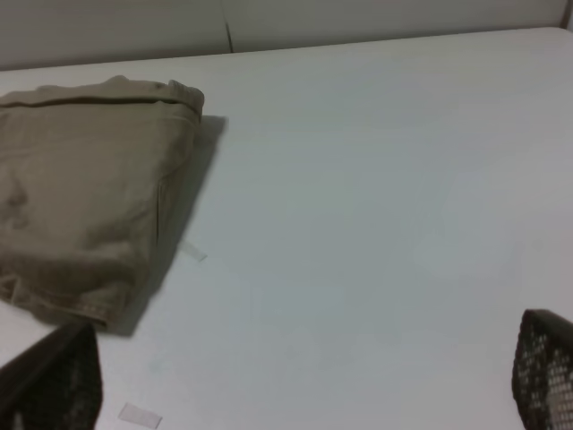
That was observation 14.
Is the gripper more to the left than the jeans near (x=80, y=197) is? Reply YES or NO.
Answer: NO.
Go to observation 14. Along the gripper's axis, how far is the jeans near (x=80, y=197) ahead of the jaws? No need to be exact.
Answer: 34 cm ahead.
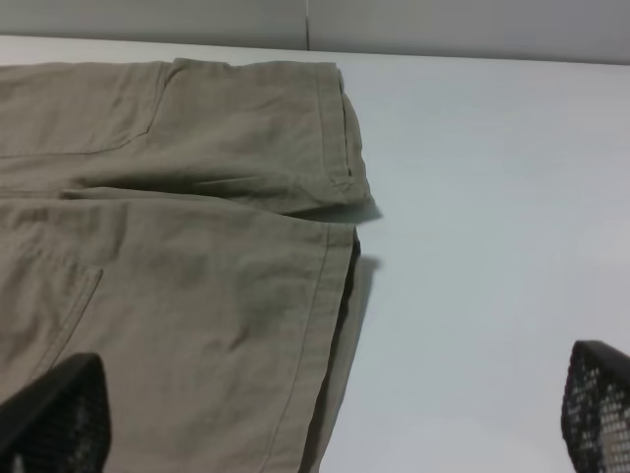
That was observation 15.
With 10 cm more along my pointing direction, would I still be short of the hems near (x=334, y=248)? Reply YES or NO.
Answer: YES.
